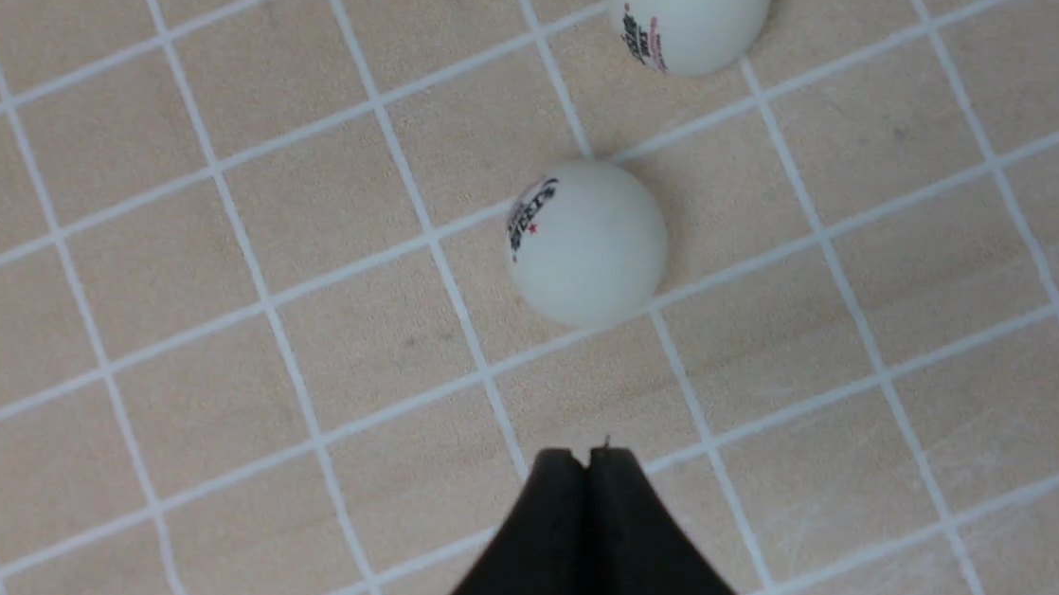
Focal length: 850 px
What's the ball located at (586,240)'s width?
3.7 centimeters
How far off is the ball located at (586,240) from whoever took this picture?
18.9 centimeters
